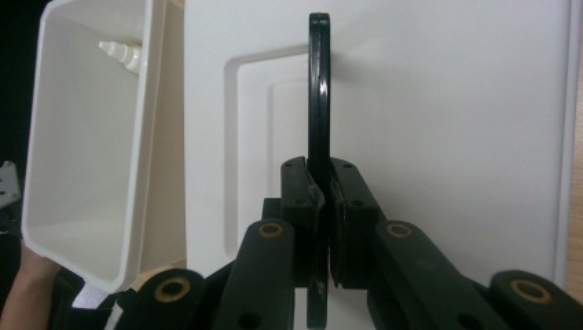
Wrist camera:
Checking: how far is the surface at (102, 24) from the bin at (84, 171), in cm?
16.1 centimetres.
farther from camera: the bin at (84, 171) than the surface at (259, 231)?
Yes.
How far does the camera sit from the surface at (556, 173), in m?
0.108 metres.
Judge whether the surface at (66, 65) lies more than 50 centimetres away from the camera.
No.
